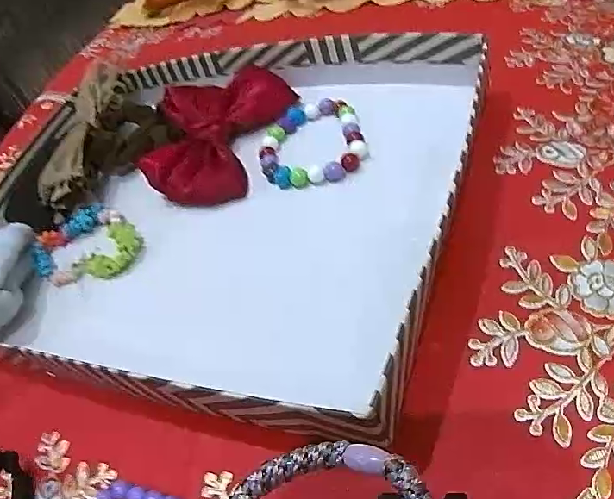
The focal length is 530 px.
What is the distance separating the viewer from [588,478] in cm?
14.8

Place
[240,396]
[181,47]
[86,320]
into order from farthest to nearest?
1. [181,47]
2. [86,320]
3. [240,396]

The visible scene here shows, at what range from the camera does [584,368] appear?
0.571 ft

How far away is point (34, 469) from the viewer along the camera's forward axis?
227 millimetres

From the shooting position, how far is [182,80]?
1.241ft

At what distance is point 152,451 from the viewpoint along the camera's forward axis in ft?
0.691

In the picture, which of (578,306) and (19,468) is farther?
(19,468)

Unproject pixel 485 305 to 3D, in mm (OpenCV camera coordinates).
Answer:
(72, 22, 205)

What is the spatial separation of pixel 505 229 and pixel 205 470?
0.166 metres

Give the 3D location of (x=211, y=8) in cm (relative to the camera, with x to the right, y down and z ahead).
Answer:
(-10.9, -25.9, 52.0)

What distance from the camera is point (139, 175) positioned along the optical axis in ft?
1.129

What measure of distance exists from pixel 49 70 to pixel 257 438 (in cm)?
115.4

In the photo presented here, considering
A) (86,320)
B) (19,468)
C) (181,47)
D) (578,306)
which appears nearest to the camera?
(578,306)

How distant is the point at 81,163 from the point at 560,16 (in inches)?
13.73

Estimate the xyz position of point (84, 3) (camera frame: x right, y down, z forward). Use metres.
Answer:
(-0.448, -0.500, 0.902)

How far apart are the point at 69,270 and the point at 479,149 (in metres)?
0.242

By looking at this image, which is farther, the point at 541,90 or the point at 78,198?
the point at 78,198

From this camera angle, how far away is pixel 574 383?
0.172 meters

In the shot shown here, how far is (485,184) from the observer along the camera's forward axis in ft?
0.819

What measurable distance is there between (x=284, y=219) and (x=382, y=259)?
0.061 metres

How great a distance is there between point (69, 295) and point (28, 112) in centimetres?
32.0

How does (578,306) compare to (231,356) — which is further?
(231,356)

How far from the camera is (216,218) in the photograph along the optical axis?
287mm
